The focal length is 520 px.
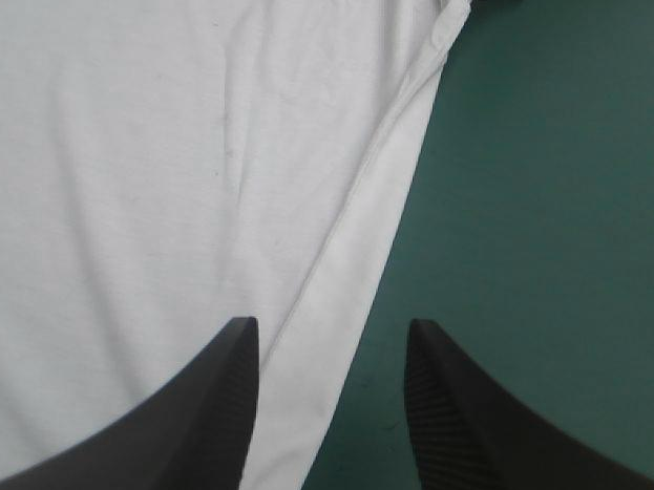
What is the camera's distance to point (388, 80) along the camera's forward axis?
31.8 cm

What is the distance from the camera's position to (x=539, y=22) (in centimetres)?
33.4

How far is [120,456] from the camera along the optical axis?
6.8 centimetres

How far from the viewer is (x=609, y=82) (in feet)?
1.057

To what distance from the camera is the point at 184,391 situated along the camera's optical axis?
8.7cm

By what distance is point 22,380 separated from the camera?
26.4 cm

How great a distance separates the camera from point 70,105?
1.009 feet

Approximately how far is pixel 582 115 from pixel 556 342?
140 mm

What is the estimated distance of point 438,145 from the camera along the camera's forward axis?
1.009 feet

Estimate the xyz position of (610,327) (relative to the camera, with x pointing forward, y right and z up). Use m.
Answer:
(0.280, 0.150, -0.044)

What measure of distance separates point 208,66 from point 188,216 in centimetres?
9.9

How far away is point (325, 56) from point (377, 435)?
0.223 meters

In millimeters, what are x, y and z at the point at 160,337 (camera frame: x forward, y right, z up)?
(270, -86, -47)

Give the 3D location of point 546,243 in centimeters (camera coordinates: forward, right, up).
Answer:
(29.2, 12.3, 0.1)

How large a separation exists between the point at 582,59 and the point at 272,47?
0.196 m

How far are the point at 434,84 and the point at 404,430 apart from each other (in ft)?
0.658

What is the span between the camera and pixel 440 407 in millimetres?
93

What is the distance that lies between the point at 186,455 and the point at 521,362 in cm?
24.0
